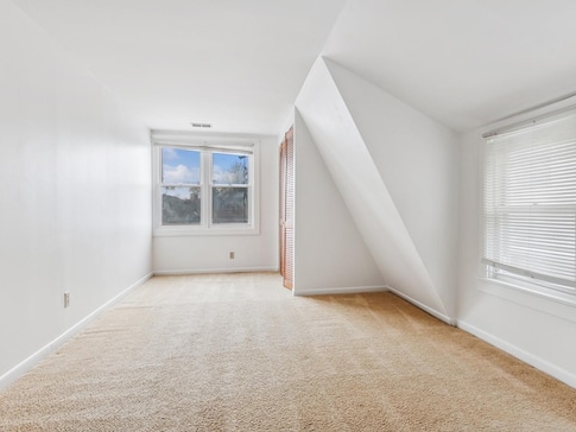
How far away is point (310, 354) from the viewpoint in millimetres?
2527

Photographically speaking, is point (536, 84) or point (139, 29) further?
point (139, 29)

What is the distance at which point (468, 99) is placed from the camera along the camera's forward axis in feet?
7.90

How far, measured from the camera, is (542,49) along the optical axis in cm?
169

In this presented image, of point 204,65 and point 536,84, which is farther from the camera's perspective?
point 204,65

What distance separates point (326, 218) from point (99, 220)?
8.06ft

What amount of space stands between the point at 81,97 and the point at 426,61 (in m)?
2.91

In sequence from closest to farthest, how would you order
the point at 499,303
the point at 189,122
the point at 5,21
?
the point at 5,21 → the point at 499,303 → the point at 189,122

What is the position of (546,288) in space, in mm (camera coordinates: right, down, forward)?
(1746, 491, 2148)

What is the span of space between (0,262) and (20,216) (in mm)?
329

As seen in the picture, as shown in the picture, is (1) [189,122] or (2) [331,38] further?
(1) [189,122]

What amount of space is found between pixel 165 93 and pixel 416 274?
3.25m

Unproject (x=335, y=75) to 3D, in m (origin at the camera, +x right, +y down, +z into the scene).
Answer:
(0.40, -1.16, 2.72)

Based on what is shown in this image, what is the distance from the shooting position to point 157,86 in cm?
353

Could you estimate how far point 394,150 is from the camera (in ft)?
9.27

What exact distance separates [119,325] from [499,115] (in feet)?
12.2

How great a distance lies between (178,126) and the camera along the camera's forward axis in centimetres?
528

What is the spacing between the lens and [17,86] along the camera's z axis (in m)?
2.25

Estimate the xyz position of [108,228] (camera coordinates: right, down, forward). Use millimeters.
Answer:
(-1873, 126, 3734)

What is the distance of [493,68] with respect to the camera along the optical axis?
199 centimetres

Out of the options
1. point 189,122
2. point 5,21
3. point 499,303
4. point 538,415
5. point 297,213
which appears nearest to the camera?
point 538,415

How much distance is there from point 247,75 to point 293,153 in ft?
4.34

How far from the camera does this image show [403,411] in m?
1.76
